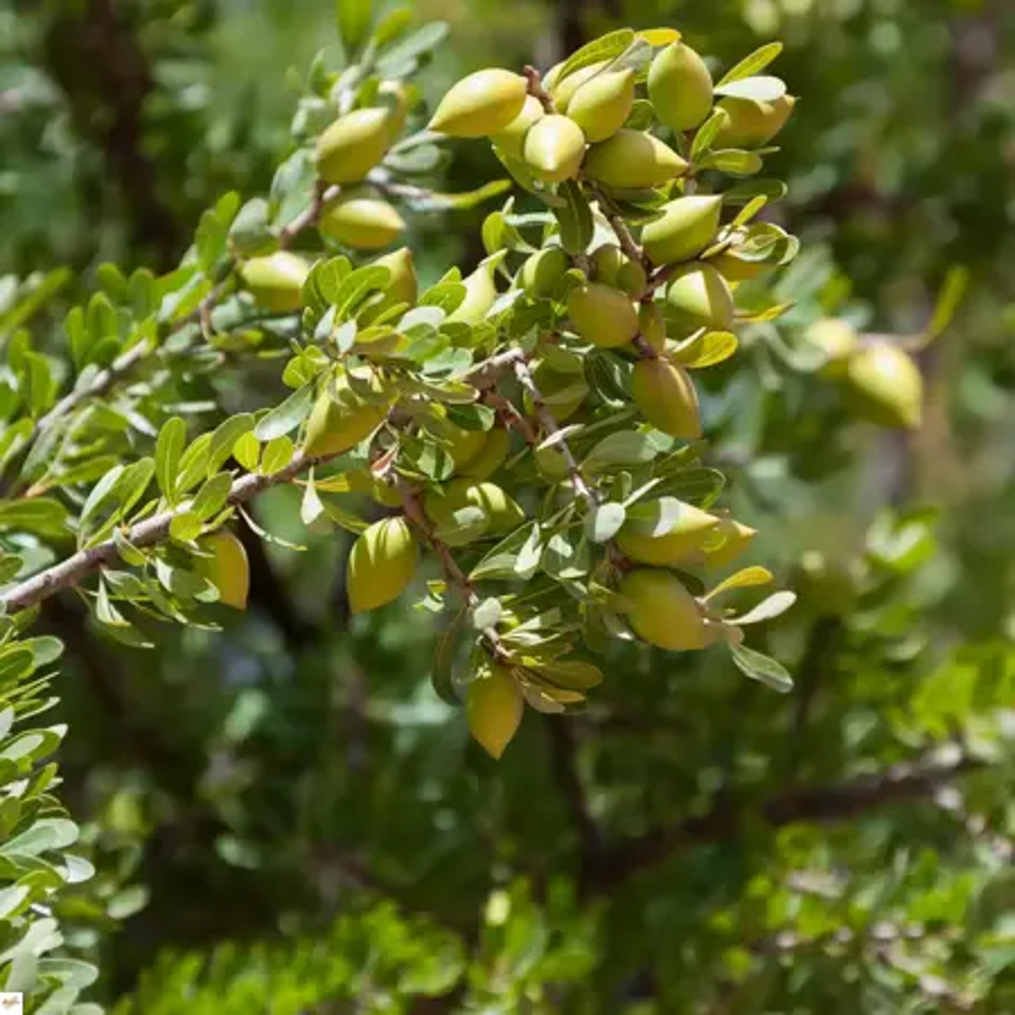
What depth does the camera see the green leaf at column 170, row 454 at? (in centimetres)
74.3 centimetres

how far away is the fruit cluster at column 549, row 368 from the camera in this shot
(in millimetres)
740 millimetres

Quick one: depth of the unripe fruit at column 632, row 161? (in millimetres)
714 millimetres

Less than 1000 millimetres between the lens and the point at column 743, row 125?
yes

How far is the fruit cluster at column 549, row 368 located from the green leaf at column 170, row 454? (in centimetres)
12.2 centimetres

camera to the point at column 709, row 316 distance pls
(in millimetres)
715 millimetres

